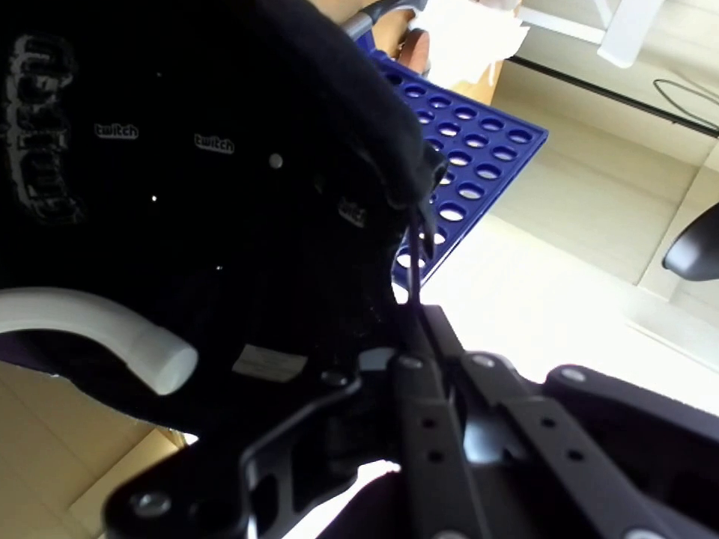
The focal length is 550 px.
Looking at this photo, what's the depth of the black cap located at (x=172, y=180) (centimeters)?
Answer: about 25.0 centimeters
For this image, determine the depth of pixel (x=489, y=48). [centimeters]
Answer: about 82.5 centimeters
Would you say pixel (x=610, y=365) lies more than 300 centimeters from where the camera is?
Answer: no
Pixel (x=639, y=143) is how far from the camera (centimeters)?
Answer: about 170.3 centimeters
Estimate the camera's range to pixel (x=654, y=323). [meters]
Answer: about 1.337 meters
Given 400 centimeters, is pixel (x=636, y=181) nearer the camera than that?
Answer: yes
